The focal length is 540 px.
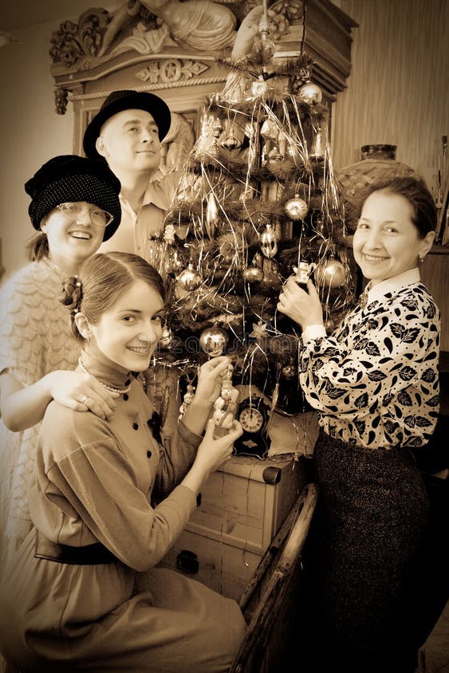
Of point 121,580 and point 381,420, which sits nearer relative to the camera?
point 121,580

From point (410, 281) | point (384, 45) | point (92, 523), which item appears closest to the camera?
point (92, 523)

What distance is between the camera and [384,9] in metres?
1.45

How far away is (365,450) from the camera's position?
1323 millimetres

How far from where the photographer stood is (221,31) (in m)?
1.46

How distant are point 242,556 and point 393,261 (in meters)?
0.85

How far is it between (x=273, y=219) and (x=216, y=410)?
1.55 feet

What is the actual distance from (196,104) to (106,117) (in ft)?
1.55

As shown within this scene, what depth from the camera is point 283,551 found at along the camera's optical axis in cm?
125

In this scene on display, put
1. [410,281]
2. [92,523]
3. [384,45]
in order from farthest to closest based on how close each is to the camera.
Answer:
[384,45]
[410,281]
[92,523]

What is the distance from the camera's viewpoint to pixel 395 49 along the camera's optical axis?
1456 mm

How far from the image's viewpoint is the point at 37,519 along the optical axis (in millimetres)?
1052

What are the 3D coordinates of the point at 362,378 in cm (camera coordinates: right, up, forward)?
(30, -9, 119)

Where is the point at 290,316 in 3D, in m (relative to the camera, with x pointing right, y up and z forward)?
(0.16, 0.05, 1.30)

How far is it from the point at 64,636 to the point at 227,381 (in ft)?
2.00

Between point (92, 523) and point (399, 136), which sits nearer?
point (92, 523)

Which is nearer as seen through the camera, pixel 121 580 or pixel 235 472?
pixel 121 580

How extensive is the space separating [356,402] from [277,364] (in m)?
0.22

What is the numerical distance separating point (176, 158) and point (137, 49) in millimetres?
306

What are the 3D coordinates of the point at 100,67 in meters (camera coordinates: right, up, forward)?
(-0.33, 0.73, 1.47)

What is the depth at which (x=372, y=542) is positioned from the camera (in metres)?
1.33

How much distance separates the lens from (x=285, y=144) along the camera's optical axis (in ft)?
4.26

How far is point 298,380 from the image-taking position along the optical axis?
1396mm
